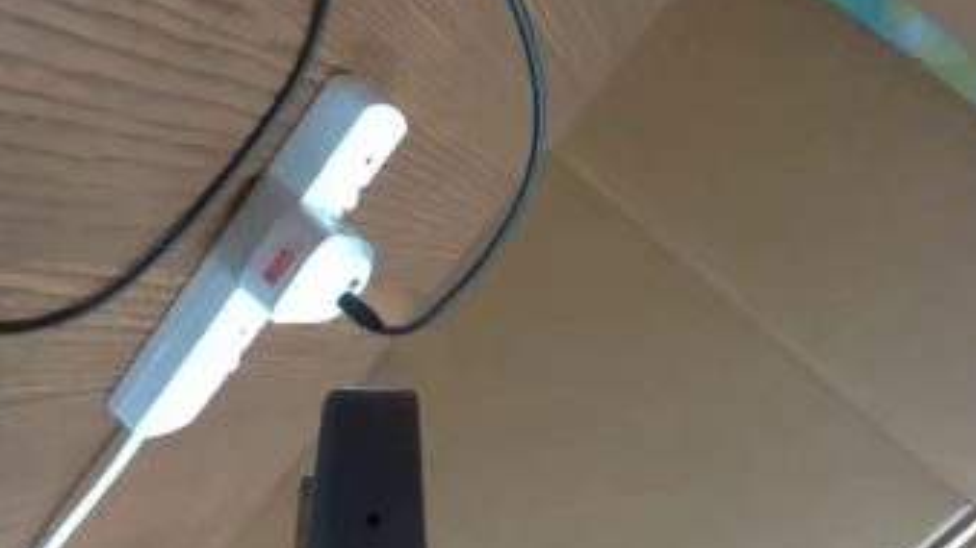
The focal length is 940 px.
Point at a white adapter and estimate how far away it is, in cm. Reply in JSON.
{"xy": [281, 272], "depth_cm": 42.4}
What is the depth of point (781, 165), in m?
0.721
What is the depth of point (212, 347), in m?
0.471
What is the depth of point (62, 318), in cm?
38.8
